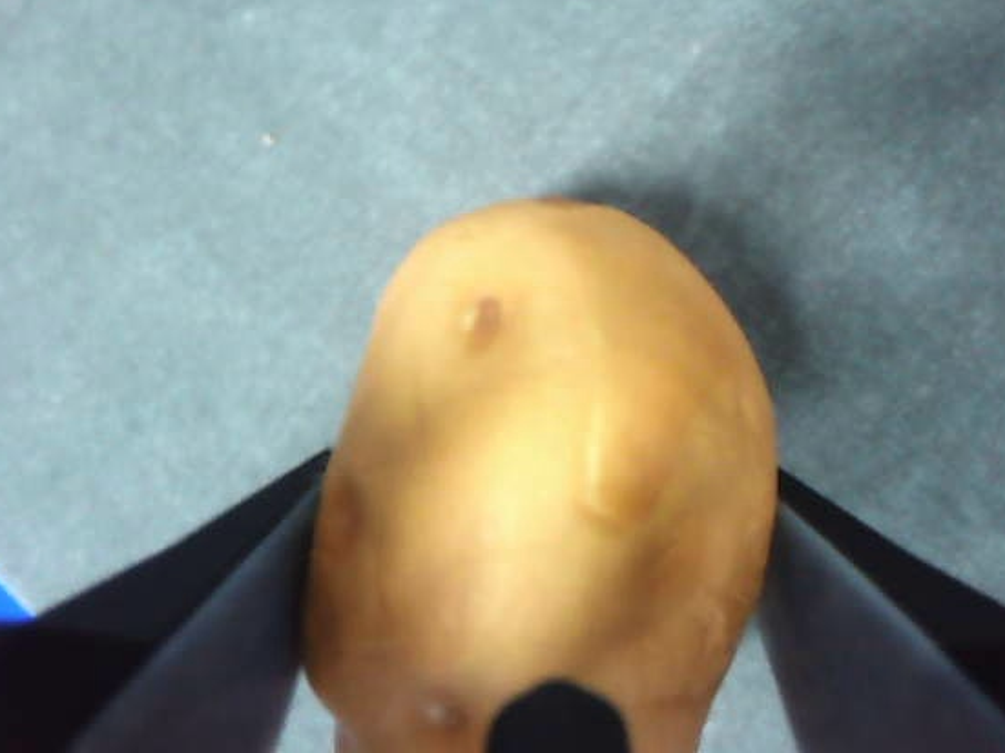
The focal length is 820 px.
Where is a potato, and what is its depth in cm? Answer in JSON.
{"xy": [551, 484], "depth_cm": 8.0}
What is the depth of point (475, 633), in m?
0.077
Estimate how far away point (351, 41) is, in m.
0.142
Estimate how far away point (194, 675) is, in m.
0.082
